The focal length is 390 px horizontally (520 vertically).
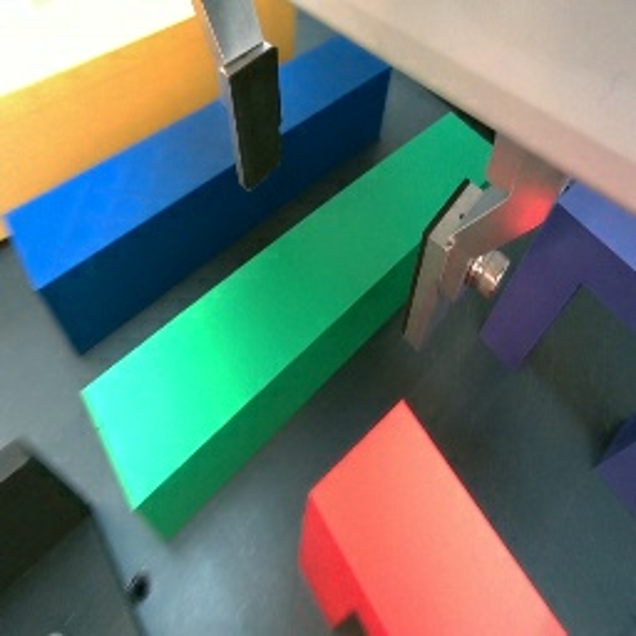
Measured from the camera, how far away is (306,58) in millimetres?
220

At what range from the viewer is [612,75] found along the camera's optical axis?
0.158 feet

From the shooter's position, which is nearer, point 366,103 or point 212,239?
point 212,239

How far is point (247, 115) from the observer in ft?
0.491

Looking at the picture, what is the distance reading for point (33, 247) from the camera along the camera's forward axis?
0.489 feet

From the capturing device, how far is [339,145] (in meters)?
0.228

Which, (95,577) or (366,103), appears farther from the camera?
(366,103)

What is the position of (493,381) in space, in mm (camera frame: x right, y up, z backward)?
(85, -22, -180)

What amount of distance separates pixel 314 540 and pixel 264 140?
11.8 centimetres

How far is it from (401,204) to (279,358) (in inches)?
3.17

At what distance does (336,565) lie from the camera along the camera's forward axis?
3.54 inches

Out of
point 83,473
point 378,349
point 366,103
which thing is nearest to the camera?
point 83,473

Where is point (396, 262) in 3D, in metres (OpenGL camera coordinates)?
(0.035, 0.017, -0.158)

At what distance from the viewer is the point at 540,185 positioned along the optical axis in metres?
0.087

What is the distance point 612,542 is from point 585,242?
0.091 m

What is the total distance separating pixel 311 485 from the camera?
15.4 centimetres

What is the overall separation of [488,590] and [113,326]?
0.164 m

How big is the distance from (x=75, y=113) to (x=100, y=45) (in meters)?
0.027

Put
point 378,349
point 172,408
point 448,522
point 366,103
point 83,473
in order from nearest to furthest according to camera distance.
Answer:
point 448,522 → point 172,408 → point 83,473 → point 378,349 → point 366,103

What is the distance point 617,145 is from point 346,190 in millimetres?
129

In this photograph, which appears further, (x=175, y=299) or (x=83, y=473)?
(x=175, y=299)

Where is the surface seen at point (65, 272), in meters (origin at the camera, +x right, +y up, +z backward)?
(-0.093, 0.013, -0.145)

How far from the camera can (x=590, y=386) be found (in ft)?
0.599
